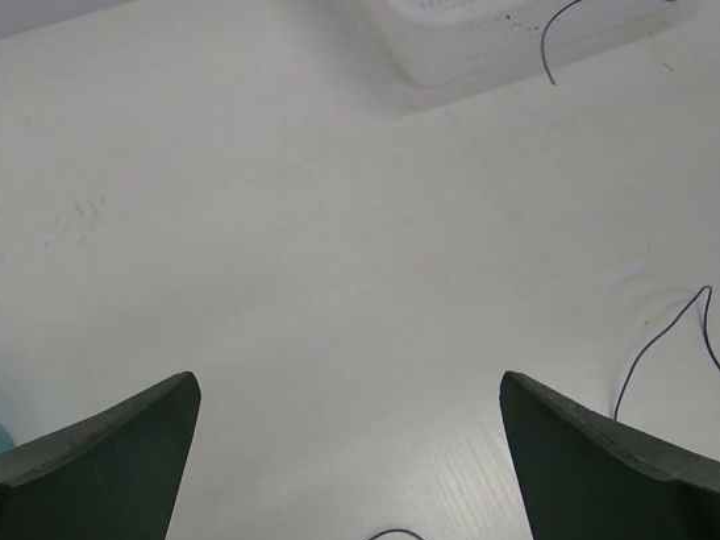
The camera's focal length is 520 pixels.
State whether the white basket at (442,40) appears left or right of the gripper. right
